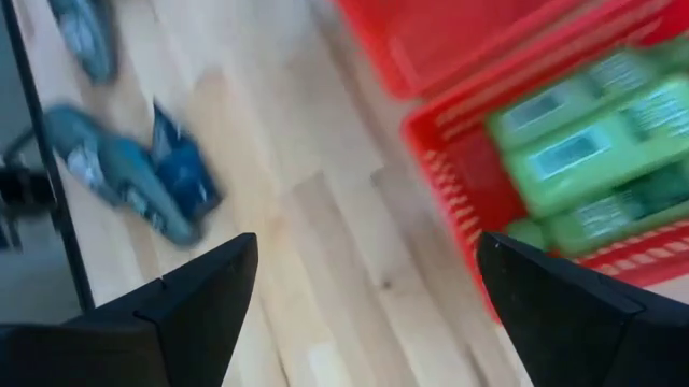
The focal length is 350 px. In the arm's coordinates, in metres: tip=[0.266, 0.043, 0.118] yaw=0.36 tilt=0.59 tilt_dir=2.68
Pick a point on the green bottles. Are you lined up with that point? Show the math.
Green bottles: at (587, 141)
Going straight down, the gripper lands at: (442, 233)
Gap right in the picture ≈ 0.071 m
Gap up in the picture ≈ 0.045 m
Picture right, in the arm's axes = (cos(yaw), sin(yaw)) = (cos(0.36), sin(0.36)) = (0.936, 0.352)
Picture up, in the arm's axes = (-sin(yaw), cos(yaw)) = (-0.352, 0.936)
Move = gap right × picture right + gap up × picture up = 0.071 × (0.936, 0.352) + 0.045 × (-0.352, 0.936) = (0.051, 0.067) m
Target = tip + move = (0.266, 0.043) + (0.051, 0.067) = (0.317, 0.110) m
Distance to move = √(0.051² + 0.067²) = 0.084 m
Lined up (within 0.02 m)? 0.084 ≥ 0.02, so no
